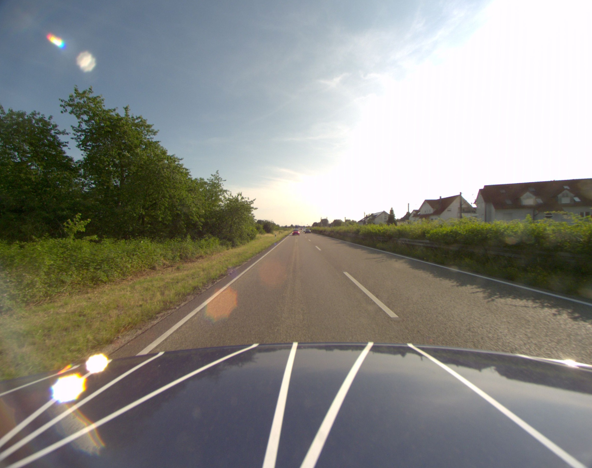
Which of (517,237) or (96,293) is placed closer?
(517,237)

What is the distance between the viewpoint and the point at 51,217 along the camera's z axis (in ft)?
44.0

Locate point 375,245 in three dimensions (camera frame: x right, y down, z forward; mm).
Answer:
(5874, 821, 16535)

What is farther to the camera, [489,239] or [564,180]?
[564,180]

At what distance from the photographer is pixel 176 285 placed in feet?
24.0

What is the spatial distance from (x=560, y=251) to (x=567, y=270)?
17.5 inches

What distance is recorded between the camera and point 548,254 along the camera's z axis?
5.56m

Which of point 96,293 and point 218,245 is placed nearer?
point 96,293

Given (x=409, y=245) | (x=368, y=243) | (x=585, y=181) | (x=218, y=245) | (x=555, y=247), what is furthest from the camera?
(x=585, y=181)

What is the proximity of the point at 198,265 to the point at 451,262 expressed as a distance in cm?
1164

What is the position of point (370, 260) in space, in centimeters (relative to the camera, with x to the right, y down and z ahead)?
(367, 130, 1104)

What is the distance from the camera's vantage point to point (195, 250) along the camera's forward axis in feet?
52.6

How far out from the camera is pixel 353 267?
30.3 feet

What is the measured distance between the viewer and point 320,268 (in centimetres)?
928

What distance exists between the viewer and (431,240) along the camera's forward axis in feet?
34.1

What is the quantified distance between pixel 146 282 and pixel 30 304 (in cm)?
300

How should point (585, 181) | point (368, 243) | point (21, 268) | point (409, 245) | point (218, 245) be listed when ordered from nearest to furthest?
point (21, 268)
point (409, 245)
point (368, 243)
point (218, 245)
point (585, 181)

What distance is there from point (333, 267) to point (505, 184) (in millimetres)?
60237

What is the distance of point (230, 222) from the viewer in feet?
78.7

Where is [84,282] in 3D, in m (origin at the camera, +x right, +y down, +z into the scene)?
(-7.18, 1.63, 7.55)

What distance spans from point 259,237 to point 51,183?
1089 inches

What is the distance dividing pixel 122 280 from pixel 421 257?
12457 millimetres

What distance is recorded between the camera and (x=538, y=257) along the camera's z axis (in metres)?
5.86
